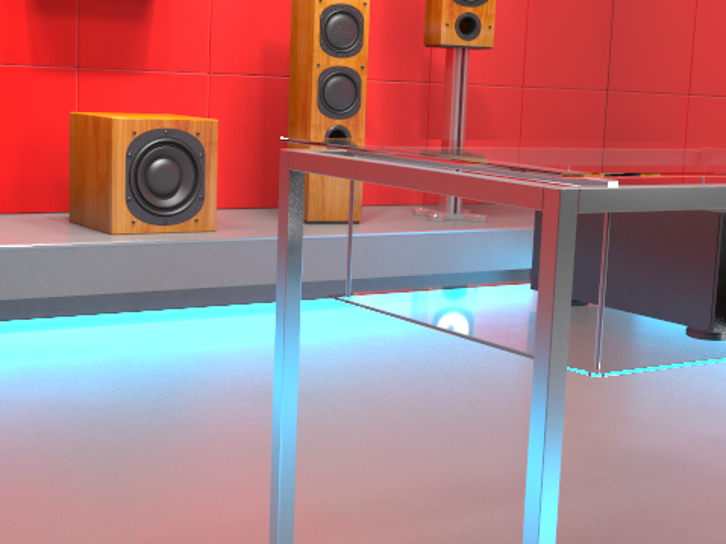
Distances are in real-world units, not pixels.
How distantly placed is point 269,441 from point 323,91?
205 centimetres

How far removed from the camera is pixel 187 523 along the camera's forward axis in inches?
91.3

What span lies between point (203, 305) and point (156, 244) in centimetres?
41

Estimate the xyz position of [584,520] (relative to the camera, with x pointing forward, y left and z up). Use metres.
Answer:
(2.40, -0.40, -0.45)

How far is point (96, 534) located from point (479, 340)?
98 cm

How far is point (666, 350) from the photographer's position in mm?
1526

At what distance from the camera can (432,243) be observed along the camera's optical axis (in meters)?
4.65

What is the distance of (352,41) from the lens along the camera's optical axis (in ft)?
15.3

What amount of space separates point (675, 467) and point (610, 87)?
3.55 m

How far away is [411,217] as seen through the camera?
5.08m

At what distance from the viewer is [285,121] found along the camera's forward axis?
517cm

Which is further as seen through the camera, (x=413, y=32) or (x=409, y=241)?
(x=413, y=32)

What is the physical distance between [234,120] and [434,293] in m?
3.29

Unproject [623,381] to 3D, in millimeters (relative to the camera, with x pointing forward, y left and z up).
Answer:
(3556, -696, -291)

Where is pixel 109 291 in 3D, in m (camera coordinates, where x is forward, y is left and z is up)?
(4.02, 0.75, -0.06)

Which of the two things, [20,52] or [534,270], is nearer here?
[534,270]

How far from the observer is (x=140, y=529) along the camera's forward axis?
89.9 inches

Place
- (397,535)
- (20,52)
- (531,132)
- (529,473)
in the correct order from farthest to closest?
(531,132), (20,52), (397,535), (529,473)

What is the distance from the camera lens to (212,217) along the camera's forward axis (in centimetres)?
437

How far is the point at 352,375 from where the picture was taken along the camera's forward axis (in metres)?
3.51

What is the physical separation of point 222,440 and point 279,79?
253 cm

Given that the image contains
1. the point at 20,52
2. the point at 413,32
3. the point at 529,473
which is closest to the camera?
the point at 529,473

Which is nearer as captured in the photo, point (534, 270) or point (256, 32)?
point (534, 270)
